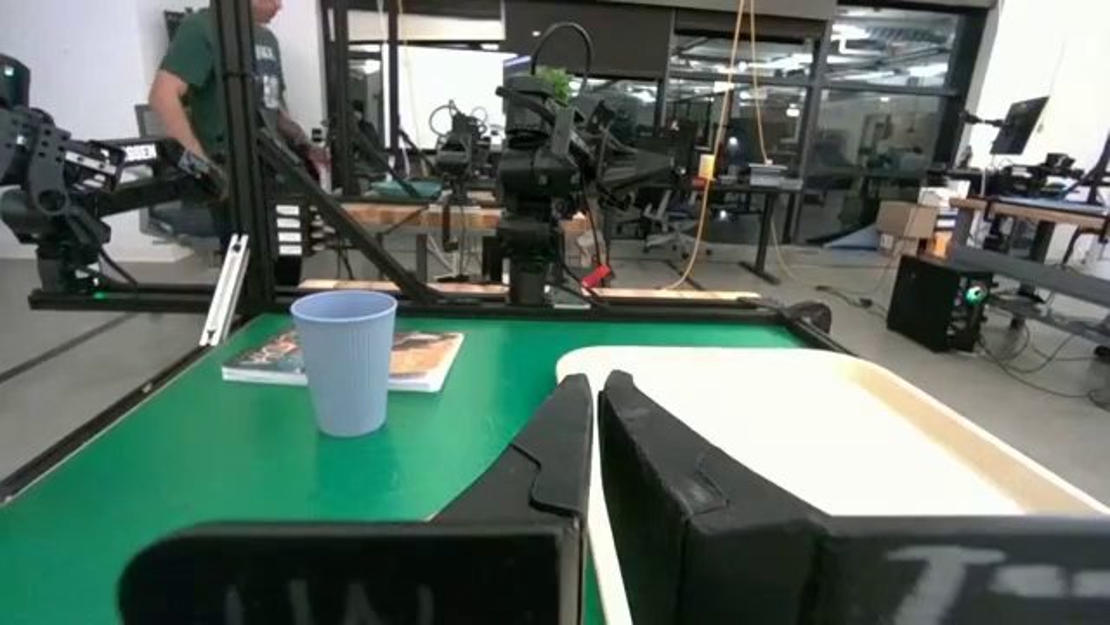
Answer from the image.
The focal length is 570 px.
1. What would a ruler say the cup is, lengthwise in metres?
0.123 m
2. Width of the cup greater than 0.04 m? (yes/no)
yes
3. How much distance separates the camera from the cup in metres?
0.478 m
